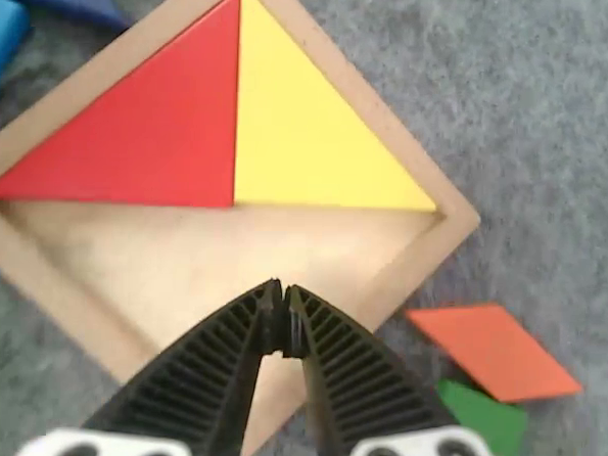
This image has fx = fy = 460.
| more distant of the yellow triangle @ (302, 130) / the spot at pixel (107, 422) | the yellow triangle @ (302, 130) |
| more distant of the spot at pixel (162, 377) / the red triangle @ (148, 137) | the red triangle @ (148, 137) |
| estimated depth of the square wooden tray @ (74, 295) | 14.2 centimetres |
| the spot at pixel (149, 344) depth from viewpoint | 14.7 centimetres |
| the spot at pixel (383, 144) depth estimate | 15.3 centimetres |
